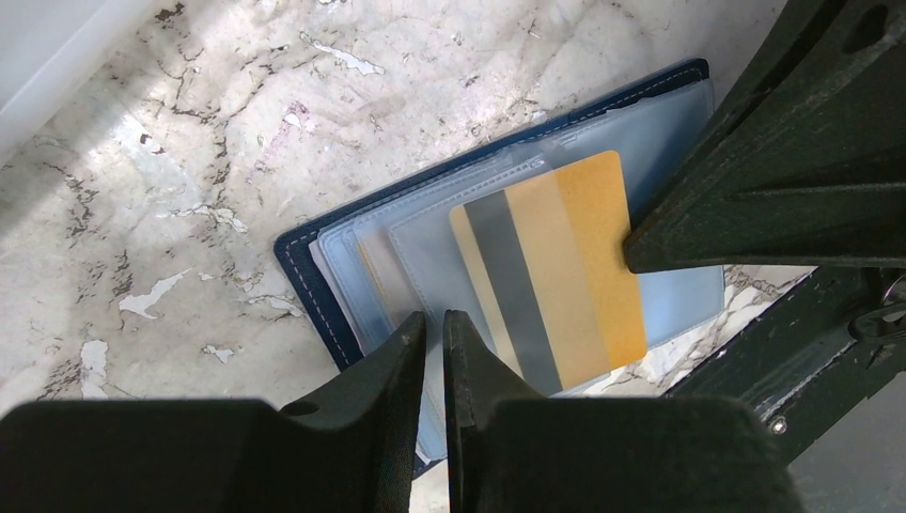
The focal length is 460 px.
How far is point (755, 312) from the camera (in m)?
0.228
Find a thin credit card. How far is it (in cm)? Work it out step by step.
Pixel: (542, 232)
Opposite edges: (482, 308), (622, 257)
Apparent size = √((622 − 482)² + (308 − 257)²) = 149 px
True size ≈ 5.0 cm
Distance from the camera = focal length × true size / apparent size = 460 × 5.0 / 149 = 15.4 cm
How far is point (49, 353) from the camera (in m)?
0.126
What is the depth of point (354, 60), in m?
0.128
